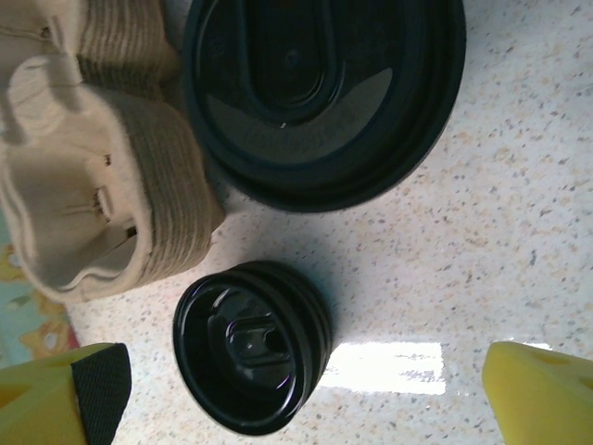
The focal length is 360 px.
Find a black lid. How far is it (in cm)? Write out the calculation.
Pixel: (320, 99)
Edges: (188, 105), (452, 105)
Apparent size = 452 - 188 = 264 px
Physical size ~ 7.7 cm
Distance from the camera = focal length * physical size / apparent size = 360 * 7.7 / 264 = 10.5 cm
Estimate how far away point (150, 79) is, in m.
0.207
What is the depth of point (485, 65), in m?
0.184
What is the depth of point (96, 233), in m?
0.225
